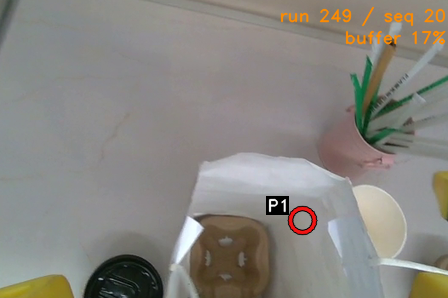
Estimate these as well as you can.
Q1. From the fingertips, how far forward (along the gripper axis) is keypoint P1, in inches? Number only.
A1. 8.4

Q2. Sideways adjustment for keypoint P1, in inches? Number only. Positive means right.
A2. 2.6

